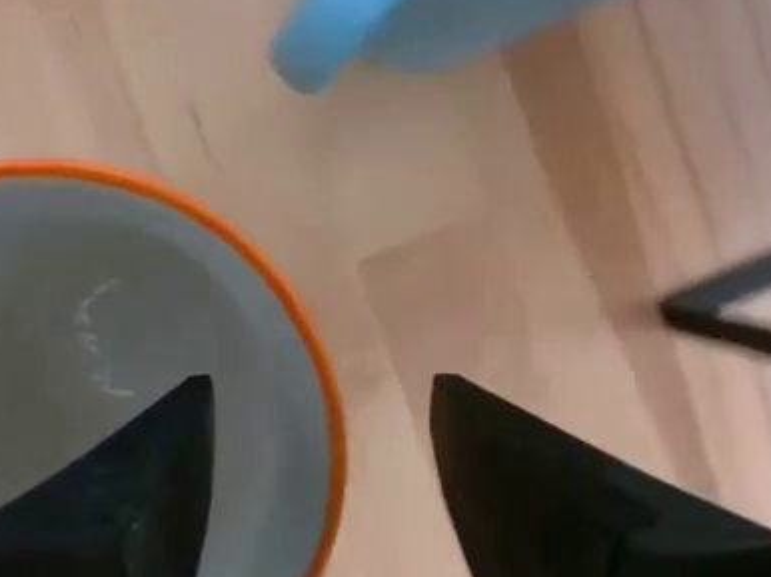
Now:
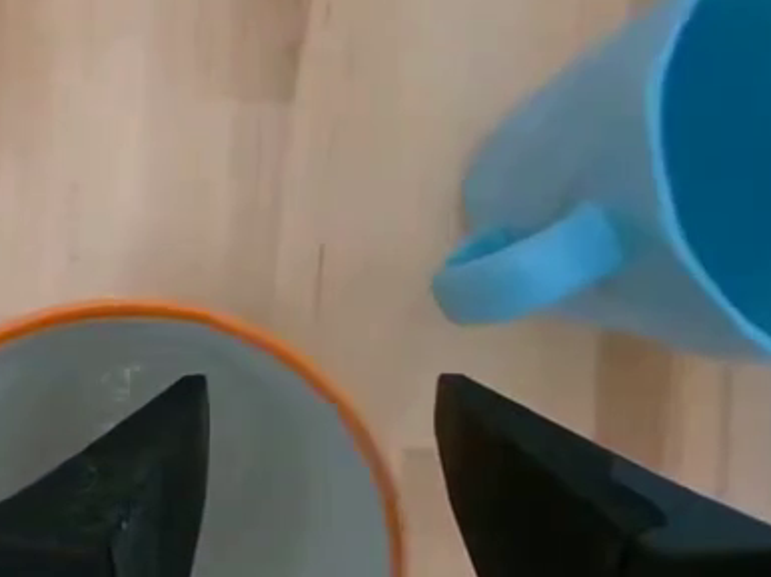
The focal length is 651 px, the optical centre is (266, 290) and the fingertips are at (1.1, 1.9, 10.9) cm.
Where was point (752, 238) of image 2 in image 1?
out of view
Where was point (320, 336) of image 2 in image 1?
[234, 197]
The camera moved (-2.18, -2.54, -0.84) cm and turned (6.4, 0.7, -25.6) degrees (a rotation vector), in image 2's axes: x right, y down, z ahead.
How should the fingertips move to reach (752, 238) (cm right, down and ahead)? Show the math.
In image 1: out of view, so can't triangulate
Depth by eye ≈ 17.3 cm
Right of the camera ≈ 13.1 cm
Down from the camera ≈ -1.4 cm
From the fingertips = (right, down, depth) − fingertips = (13.1, -1.4, 17.3) − (1.1, 1.9, 10.9) = (12.0, -3.3, 6.4) cm
Would the fingertips close on that exact spot? no
